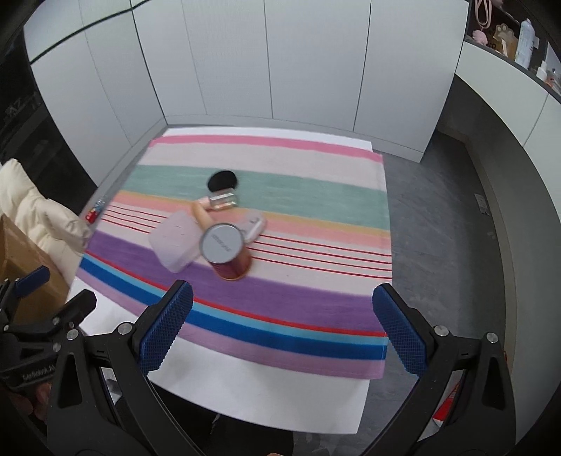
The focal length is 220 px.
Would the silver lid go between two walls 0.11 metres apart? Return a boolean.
true
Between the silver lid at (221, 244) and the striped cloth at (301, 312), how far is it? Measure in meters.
0.131 metres
